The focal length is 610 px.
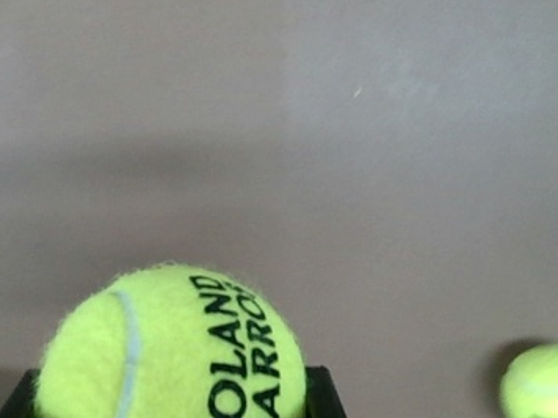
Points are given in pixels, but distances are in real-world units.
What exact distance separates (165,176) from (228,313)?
33.2cm

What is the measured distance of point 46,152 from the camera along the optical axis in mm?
454

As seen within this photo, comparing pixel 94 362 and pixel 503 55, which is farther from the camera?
pixel 503 55

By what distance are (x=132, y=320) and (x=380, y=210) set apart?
13.54 inches

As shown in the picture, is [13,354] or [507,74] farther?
[13,354]

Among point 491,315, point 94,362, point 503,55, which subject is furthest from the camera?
point 491,315

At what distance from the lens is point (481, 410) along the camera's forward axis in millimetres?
476

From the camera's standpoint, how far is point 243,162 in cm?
45.2

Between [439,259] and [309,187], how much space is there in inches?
4.25

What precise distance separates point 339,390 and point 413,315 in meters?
0.080

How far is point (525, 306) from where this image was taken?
463 millimetres

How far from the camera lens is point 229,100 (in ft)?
1.461

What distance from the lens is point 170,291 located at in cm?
13.6

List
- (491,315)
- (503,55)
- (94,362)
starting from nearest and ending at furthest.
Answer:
(94,362), (503,55), (491,315)

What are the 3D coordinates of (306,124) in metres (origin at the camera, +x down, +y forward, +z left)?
(-0.062, 0.446, -0.019)

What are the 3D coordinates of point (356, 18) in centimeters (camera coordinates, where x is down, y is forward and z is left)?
(-13.7, 43.4, -5.5)

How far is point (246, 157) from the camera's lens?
1.480ft

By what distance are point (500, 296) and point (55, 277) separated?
337mm

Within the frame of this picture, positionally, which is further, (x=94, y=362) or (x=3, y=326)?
(x=3, y=326)

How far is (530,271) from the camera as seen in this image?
1.505 feet

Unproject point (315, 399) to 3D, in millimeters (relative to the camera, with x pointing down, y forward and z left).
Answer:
(42, 139, -8)

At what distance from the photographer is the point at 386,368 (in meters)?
0.473

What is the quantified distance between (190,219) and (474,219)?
0.680 ft
